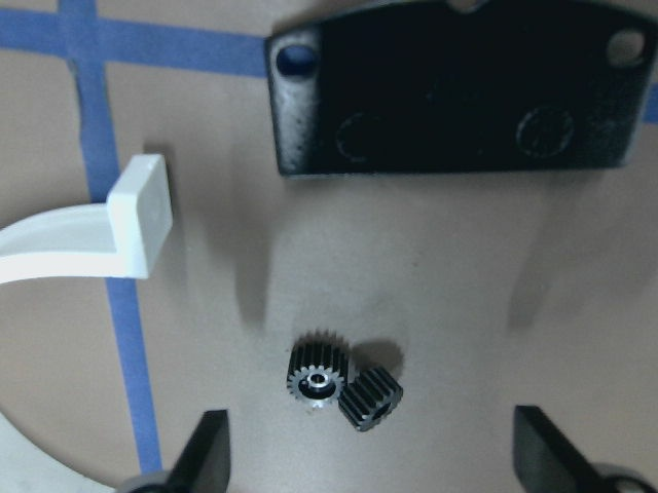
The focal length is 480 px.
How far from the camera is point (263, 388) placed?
0.183 metres

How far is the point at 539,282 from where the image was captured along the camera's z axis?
0.504 feet

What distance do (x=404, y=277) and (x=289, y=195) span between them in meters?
0.046

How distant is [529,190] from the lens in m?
0.137

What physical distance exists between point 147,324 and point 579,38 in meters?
0.153

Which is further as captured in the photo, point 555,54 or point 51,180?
point 51,180

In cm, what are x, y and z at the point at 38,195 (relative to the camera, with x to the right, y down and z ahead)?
(-8.7, -1.6, 14.2)

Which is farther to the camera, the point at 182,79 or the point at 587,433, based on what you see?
the point at 587,433

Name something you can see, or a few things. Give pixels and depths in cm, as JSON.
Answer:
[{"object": "small black toothed gear", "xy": [320, 379], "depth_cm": 16.8}]

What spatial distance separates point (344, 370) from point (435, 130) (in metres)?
0.090

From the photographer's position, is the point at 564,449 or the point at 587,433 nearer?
the point at 564,449

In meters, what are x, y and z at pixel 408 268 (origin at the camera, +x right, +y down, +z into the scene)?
(0.025, 0.006, 0.152)

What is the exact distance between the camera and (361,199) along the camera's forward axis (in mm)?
140

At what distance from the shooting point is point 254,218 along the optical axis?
14.4 centimetres

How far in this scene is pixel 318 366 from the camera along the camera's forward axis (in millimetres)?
161

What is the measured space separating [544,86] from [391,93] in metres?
0.036

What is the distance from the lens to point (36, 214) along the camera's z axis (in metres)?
0.145

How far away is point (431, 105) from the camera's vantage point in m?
0.114
